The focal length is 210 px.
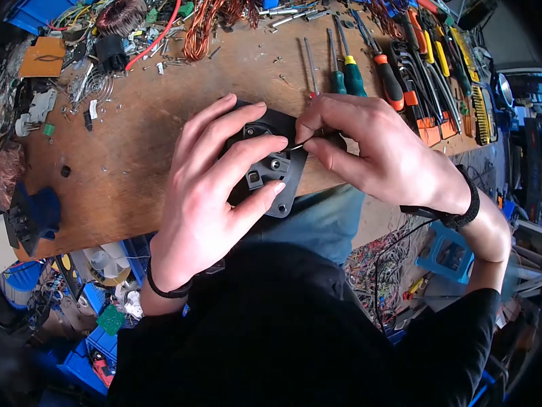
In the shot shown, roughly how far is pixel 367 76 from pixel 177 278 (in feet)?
1.357

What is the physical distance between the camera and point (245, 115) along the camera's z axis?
163 mm

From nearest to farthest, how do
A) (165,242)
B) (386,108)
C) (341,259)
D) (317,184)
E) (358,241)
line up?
1. (386,108)
2. (165,242)
3. (317,184)
4. (341,259)
5. (358,241)

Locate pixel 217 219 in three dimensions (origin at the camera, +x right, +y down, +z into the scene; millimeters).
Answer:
(-43, 13, 162)

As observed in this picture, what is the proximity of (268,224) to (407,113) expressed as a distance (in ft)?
1.263

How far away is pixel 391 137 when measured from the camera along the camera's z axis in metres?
0.131

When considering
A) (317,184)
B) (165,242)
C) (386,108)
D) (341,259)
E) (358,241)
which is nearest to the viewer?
(386,108)

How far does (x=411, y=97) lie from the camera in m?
0.271

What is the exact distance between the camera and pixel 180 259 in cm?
17.0

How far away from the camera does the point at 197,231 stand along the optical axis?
0.157m

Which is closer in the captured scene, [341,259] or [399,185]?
[399,185]

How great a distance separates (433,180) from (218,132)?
18.8cm

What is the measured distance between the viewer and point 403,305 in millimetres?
1244

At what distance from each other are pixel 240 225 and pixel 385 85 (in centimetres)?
33.7

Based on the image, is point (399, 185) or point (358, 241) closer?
point (399, 185)

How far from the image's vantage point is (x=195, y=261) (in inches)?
6.86

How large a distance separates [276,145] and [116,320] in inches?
45.96

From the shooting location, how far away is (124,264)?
2.070 ft

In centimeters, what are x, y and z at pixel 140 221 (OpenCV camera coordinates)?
(-20.2, 2.9, 27.6)

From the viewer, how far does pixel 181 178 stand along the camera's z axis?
0.153m

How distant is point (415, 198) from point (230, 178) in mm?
157

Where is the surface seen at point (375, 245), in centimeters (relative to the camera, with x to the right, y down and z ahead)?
(66.4, 26.5, 117.6)
